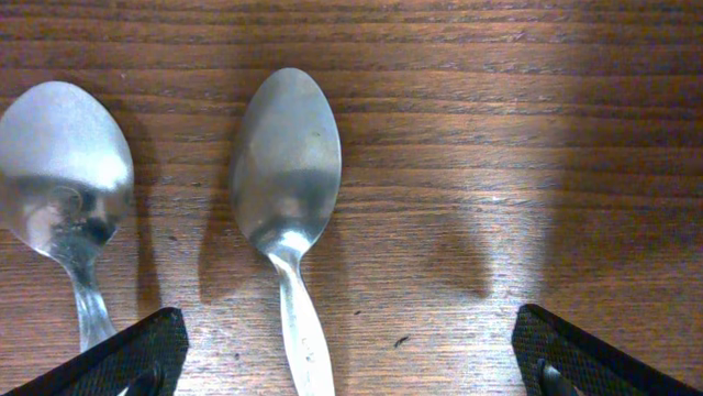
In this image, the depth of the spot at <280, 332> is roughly 107 mm.
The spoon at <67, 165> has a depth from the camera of 81 mm.
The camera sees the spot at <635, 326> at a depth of 107 mm.
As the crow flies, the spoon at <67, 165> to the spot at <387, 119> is 76 mm.
